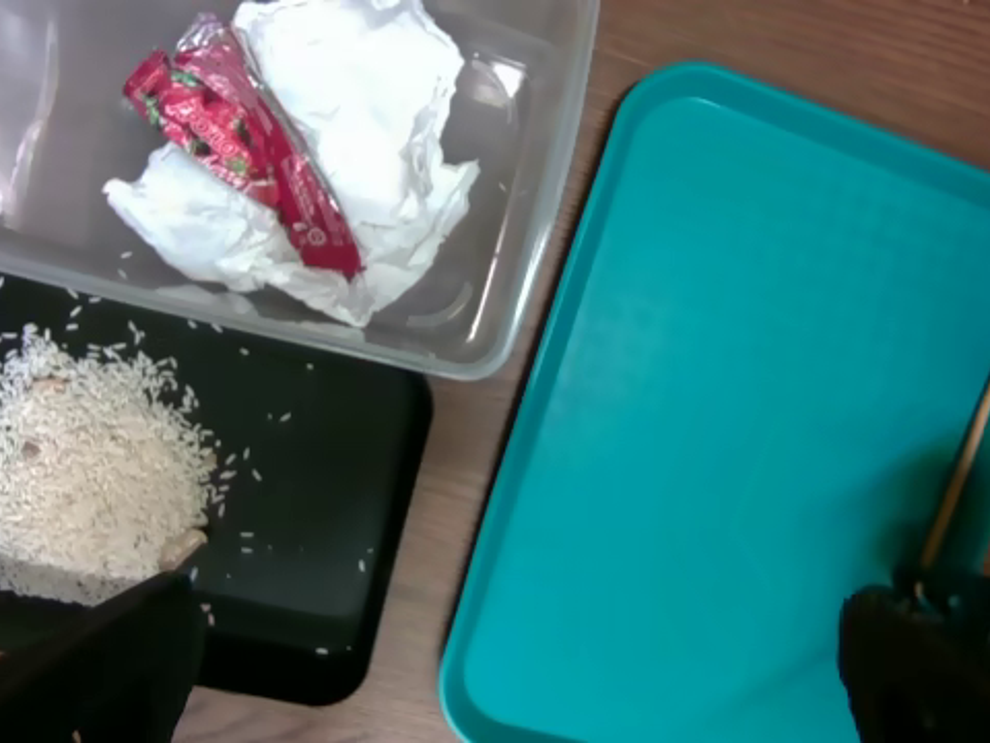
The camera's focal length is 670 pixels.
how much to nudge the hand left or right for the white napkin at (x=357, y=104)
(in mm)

left 83 millimeters

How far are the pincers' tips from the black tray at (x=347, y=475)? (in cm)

~29.6 centimeters

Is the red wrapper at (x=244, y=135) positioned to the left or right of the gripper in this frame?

left

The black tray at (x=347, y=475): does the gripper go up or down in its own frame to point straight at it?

down

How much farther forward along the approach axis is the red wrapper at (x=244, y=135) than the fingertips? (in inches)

~10.8 inches

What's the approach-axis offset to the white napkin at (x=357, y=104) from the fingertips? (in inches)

~11.3 inches

